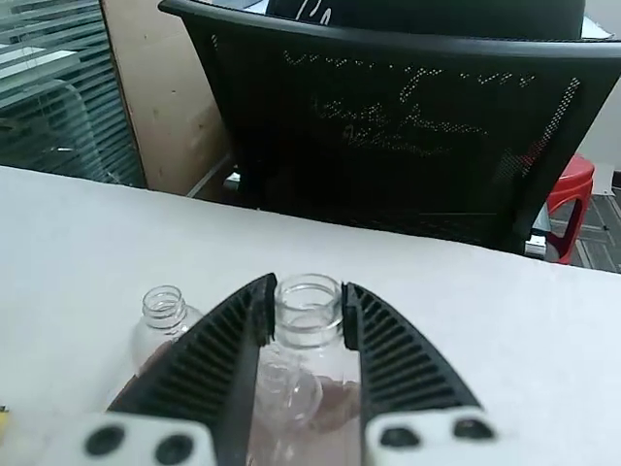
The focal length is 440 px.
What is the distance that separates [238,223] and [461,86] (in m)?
0.273

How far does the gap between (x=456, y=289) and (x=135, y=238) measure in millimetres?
314

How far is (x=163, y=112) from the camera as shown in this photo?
43.65 inches

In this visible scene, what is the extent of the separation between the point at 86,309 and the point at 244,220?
7.07 inches

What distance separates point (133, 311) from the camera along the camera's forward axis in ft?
1.151

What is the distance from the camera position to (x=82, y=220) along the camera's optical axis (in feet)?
1.472

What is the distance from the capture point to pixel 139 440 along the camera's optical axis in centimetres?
7.2

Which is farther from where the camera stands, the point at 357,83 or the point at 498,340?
the point at 357,83

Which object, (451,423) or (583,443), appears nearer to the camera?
(451,423)

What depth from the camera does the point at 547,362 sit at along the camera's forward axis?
0.347 m

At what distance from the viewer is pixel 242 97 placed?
550mm

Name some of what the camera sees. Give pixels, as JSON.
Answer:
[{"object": "black mesh chair", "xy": [408, 116]}]

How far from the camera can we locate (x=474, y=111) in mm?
478

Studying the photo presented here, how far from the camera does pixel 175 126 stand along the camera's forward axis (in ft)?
3.833

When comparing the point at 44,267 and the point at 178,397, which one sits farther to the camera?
the point at 44,267

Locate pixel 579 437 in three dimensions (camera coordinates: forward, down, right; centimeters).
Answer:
(29.6, 13.8, 17.7)

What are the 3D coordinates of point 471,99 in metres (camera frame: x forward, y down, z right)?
(0.466, -0.142, 0.163)

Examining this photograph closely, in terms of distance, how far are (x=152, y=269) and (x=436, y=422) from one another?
0.365 m
